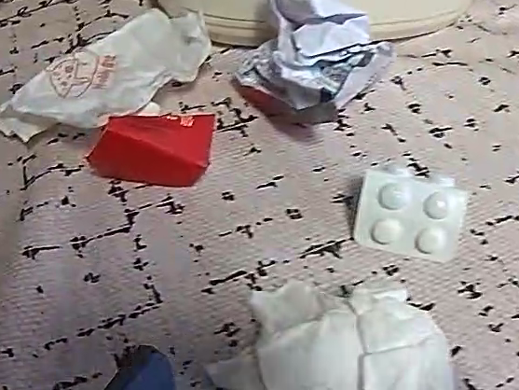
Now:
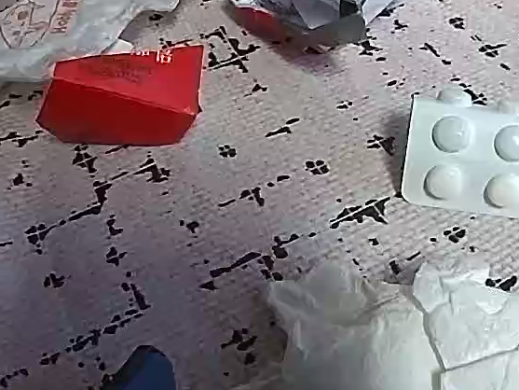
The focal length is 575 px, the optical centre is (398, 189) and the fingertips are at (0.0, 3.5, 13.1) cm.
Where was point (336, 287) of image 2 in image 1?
[300, 299]
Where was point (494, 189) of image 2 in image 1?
[422, 239]
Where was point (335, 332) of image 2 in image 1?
[295, 326]
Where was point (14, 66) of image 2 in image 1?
[69, 113]
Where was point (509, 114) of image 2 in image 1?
[436, 184]
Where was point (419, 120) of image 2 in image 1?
[370, 185]
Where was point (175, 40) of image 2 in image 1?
[191, 105]
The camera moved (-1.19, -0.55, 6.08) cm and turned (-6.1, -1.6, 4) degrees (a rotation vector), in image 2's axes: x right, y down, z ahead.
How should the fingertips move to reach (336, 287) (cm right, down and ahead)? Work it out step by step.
Match in image 1: (300, 299)
Lens distortion: small
With the camera's turn undone = (300, 299) rotated by (6.1, 1.6, -4) degrees = (323, 242)
Shift in y = 242 - 287 = -45 px
Pixels from centre = 242 - 189 = 53 px
Depth = (focal length * move down - pixels from centre * move ahead) / shift = (575 * (-0.55) - 53 * 6.08) / (-45) = (-316.25 - 322.24) / (-45) = -638.49 / (-45) = 14.2 cm
Right of the camera = (x - centre x) * depth / focal length = (336 - 398) * 14.2 / 575 = -1.5 cm
Down from the camera = (y - centre y) * depth / focal length = (287 - 189) * 14.2 / 575 = 2.4 cm
Offset = (right, down, depth) - fingertips = (-1.5, 2.4, 14.2) - (0.0, 3.5, 13.1) = (-1.5, -1.1, 1.1) cm
Would the fingertips close on that exact spot? maybe
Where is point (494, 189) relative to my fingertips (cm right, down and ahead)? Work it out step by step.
Match in image 1: (422, 239)
Lens distortion: small
With the camera's turn undone = (422, 239) rotated by (6.1, 1.6, -4) degrees = (439, 175)
Shift in x = 439 - 494 = -55 px
Pixels from centre = 439 - 398 = 41 px
Depth = (focal length * move right - pixels from centre * move ahead) / shift = (575 * (-1.19) - 41 * 6.08) / (-55) = (-684.25 - 249.28) / (-55) = -933.53 / (-55) = 17.0 cm
Right of the camera = (x - centre x) * depth / focal length = (494 - 398) * 17.0 / 575 = 2.8 cm
Down from the camera = (y - centre y) * depth / focal length = (189 - 189) * 17.0 / 575 = 0.0 cm
Offset = (right, down, depth) - fingertips = (2.8, 0.0, 17.0) - (0.0, 3.5, 13.1) = (2.8, -3.5, 3.9) cm
Would the fingertips close on that exact spot? no
